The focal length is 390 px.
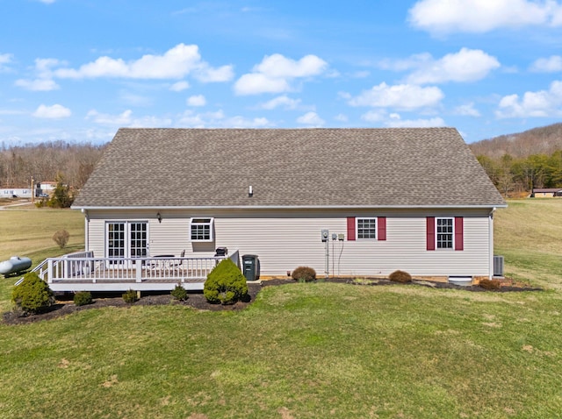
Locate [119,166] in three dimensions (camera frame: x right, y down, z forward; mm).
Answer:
(-7188, -1939, 17578)

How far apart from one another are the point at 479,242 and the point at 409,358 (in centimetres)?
957

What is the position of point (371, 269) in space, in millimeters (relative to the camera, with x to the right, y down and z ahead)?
(3715, 2459, 16109)

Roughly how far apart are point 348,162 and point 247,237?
6.01m

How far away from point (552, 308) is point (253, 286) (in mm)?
9665

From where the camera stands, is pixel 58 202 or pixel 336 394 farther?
pixel 58 202

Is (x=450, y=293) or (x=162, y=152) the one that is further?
(x=162, y=152)

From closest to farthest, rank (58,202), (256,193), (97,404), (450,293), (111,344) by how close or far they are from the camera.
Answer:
(97,404)
(111,344)
(450,293)
(256,193)
(58,202)

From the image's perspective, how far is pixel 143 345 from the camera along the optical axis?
9.02m

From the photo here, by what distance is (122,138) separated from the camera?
63.7 feet

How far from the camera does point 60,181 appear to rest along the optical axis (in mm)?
59000

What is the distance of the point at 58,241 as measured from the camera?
24.5 m

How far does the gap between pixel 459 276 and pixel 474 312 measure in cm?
483

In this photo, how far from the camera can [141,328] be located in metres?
10.2

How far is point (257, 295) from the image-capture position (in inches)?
509

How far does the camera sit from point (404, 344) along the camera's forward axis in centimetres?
891

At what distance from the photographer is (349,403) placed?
655 cm

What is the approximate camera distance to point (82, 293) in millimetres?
12250

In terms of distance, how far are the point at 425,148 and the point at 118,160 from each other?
14425mm

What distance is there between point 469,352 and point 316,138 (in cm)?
1354

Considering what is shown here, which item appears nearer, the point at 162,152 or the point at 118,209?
the point at 118,209

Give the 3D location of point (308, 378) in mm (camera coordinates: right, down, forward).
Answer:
(517, 3157, 7359)

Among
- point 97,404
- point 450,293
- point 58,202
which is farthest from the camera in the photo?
point 58,202
